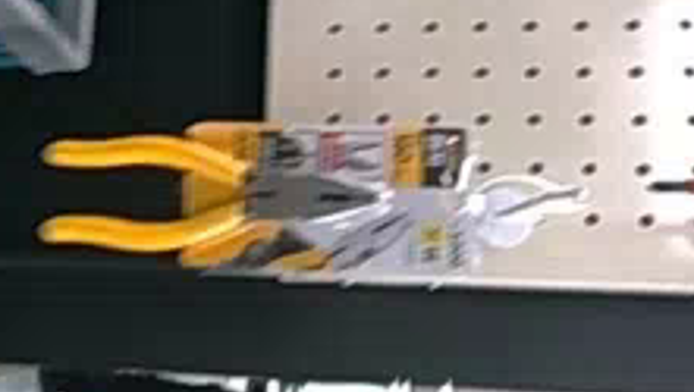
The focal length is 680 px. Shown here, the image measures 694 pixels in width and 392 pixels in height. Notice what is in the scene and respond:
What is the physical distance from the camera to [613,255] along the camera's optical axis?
406mm

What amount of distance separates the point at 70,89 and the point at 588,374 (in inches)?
14.98

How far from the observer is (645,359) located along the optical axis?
1.431ft

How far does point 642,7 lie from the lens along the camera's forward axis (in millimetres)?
430

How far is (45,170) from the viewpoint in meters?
0.446

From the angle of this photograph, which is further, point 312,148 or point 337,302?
point 337,302

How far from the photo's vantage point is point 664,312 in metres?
0.440

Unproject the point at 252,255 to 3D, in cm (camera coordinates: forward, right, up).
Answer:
(32.7, -4.6, -2.9)

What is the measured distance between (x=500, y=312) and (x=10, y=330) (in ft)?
1.033

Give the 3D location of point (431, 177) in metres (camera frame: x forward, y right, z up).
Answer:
(0.343, 0.039, 0.009)

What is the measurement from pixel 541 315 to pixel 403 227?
14.5 cm

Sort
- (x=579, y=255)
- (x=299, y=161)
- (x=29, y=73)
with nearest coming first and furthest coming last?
(x=299, y=161) < (x=579, y=255) < (x=29, y=73)

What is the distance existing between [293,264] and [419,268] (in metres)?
0.061

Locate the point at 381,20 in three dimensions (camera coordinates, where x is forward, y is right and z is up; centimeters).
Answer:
(42.5, 1.9, 10.8)

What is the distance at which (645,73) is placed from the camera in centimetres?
42.3

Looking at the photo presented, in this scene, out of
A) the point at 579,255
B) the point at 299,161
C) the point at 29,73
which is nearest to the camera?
the point at 299,161

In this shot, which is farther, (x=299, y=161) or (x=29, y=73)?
(x=29, y=73)

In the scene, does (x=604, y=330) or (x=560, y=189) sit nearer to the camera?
(x=560, y=189)

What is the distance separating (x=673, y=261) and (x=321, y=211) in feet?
0.683

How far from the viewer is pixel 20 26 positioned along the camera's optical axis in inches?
12.89

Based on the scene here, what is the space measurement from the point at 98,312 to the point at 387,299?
187 mm

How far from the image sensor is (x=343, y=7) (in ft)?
1.397

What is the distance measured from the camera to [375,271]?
0.345 meters
